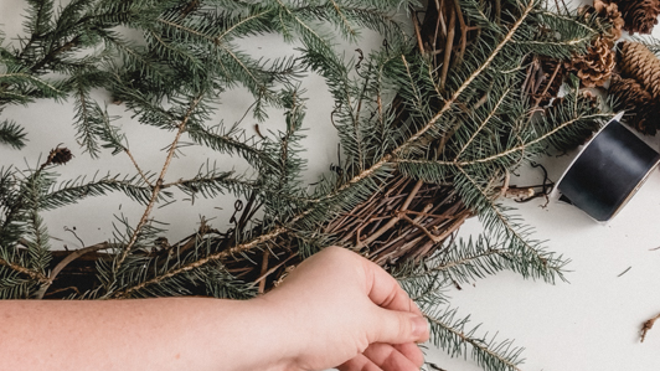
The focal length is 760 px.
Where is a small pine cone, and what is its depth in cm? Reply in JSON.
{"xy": [646, 70], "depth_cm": 58.7}
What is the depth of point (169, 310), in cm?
37.9
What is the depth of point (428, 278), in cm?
56.8
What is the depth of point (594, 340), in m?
0.591
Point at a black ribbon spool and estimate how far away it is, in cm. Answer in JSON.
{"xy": [608, 171], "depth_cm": 55.2}
